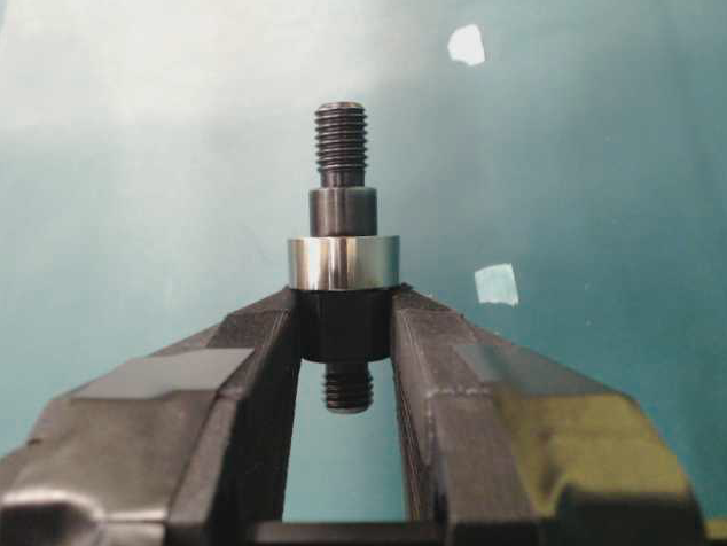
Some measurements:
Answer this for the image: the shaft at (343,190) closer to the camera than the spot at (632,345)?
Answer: yes
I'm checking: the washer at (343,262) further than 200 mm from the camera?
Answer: no
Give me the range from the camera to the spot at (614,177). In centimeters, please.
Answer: 23.1 cm
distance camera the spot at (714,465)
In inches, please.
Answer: 7.7 in
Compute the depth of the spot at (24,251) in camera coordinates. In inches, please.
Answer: 9.7 in
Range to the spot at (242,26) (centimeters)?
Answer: 27.2 cm
